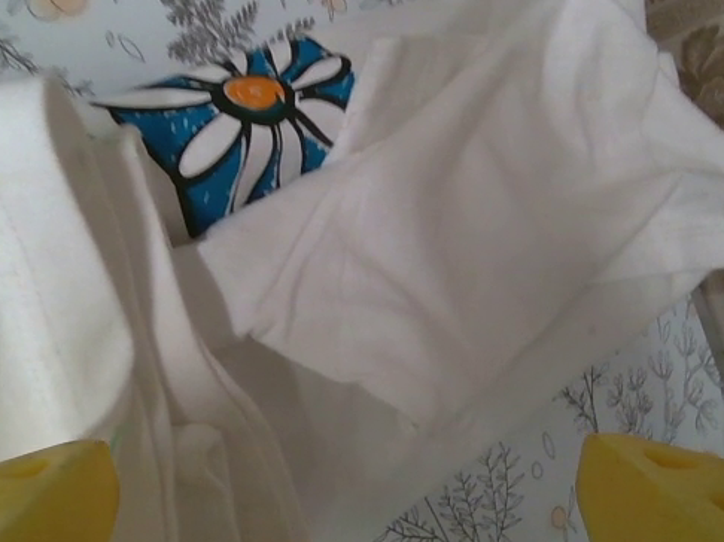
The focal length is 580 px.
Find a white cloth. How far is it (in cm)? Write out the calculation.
Pixel: (523, 191)
Edge pixels: (349, 22), (555, 390)
Span in the image = √((555 − 349)² + (390 − 22)²) = 422 px
Real span ≈ 15.6 cm
Distance from the camera = focal length × real span / span in the image = 580 × 15.6 / 422 = 21.4 cm
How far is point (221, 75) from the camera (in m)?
0.168
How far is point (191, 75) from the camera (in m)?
0.168
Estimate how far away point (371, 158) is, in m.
0.178
